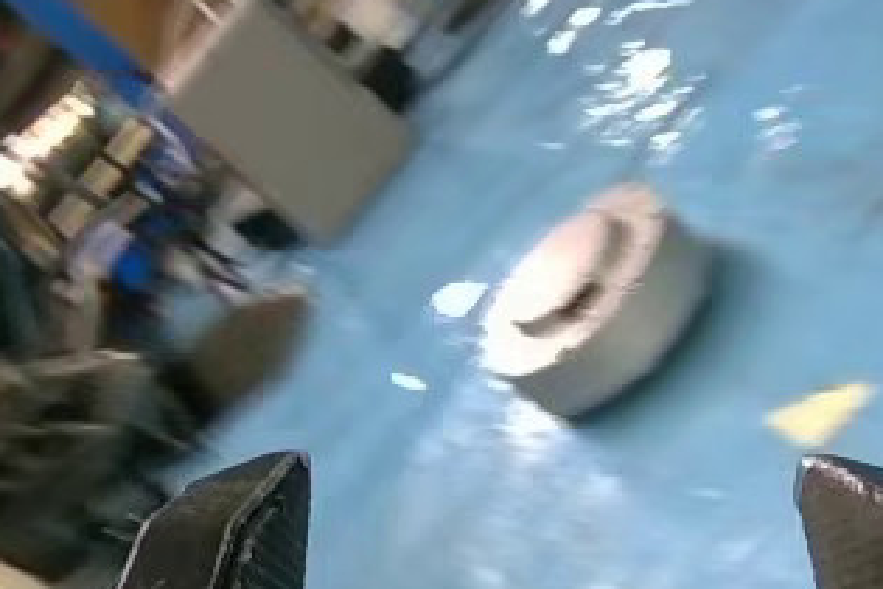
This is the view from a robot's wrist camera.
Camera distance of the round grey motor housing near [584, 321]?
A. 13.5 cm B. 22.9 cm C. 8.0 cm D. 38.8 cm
D.
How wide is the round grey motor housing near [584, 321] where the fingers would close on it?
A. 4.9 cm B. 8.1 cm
B.
